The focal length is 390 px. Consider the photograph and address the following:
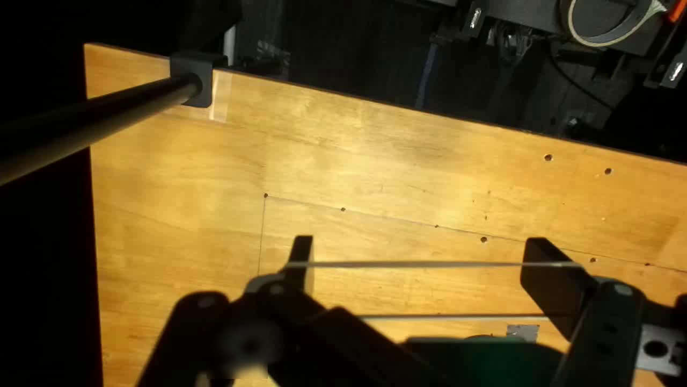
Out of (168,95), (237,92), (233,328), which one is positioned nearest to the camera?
(233,328)

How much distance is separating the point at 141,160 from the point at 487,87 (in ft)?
3.431

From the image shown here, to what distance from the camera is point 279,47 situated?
1188 millimetres

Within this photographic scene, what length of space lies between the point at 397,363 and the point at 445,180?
1.459 feet

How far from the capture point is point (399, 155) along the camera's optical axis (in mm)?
490

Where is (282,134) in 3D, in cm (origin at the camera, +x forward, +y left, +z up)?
(48.0, 7.8, 7.4)

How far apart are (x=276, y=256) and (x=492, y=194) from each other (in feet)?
0.992

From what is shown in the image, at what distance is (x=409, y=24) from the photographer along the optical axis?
1.154 meters

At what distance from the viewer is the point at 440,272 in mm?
559

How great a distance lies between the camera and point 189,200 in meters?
0.519

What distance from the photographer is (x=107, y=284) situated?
22.57 inches

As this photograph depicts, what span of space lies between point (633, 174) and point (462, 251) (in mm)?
231

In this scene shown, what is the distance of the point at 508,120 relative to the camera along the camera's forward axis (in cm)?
126.2

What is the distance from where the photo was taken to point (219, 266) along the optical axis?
558mm

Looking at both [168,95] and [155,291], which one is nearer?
[168,95]

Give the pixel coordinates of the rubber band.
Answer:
(408, 264)

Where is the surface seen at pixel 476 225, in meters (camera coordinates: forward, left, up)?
(0.529, -0.176, -0.041)

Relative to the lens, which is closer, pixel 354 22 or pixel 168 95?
pixel 168 95
